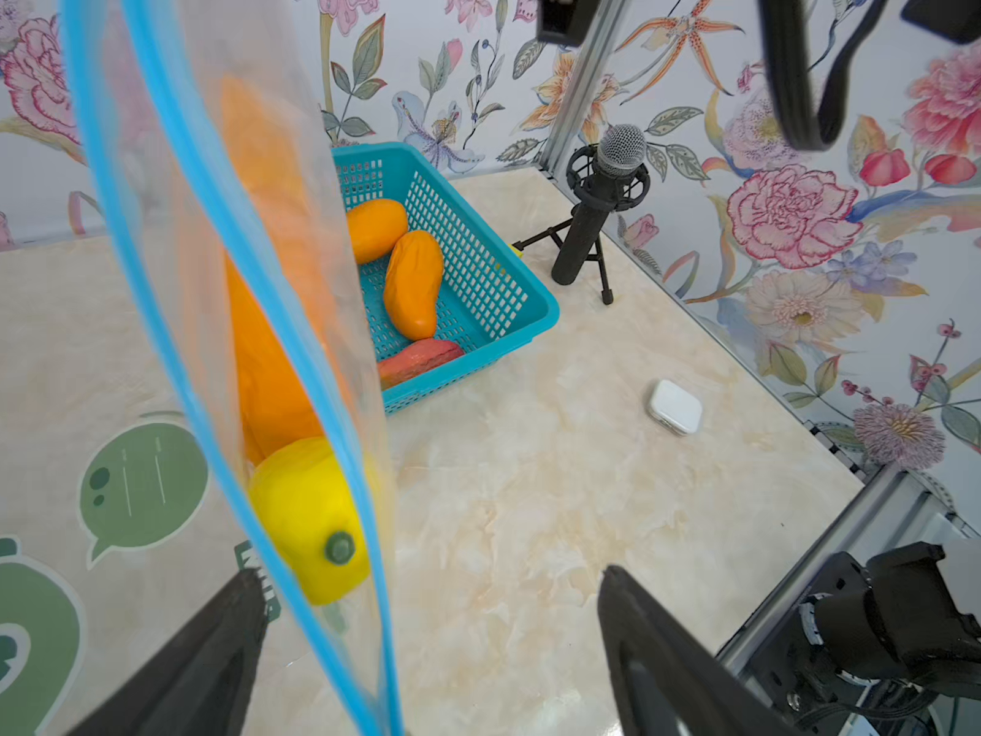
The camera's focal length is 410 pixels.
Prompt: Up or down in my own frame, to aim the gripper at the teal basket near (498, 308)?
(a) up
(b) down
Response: (b)

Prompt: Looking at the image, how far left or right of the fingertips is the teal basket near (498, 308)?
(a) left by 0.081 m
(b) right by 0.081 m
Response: (b)

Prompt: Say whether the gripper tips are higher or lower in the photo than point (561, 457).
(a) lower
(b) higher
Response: (a)

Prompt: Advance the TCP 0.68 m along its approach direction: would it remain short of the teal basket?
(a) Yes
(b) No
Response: (b)

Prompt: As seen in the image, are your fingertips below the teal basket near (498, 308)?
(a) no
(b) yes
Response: (b)

